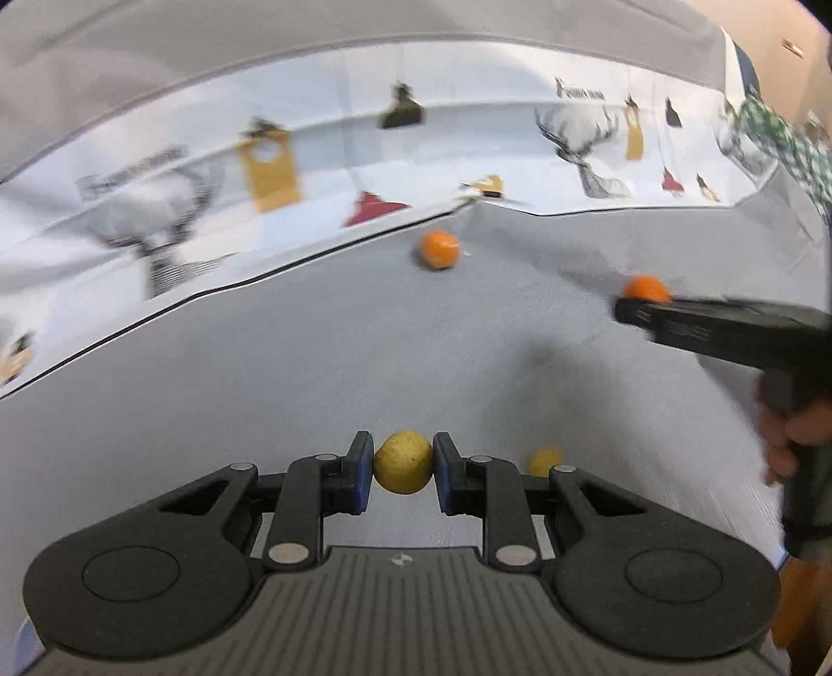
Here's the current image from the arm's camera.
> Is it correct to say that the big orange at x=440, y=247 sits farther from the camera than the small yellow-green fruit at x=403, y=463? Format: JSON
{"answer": "yes"}
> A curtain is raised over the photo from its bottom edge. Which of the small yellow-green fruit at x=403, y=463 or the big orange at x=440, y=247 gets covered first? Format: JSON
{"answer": "the small yellow-green fruit"}
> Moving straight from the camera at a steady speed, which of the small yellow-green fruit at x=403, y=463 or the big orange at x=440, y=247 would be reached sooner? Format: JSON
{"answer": "the small yellow-green fruit"}
